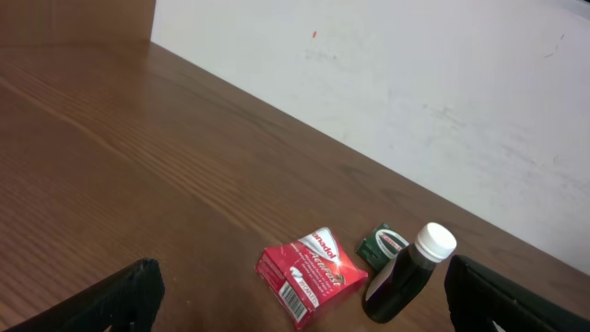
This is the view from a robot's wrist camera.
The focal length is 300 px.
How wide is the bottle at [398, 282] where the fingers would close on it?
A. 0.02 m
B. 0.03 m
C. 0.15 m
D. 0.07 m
B.
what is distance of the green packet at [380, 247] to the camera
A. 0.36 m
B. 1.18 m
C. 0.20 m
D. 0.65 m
A.
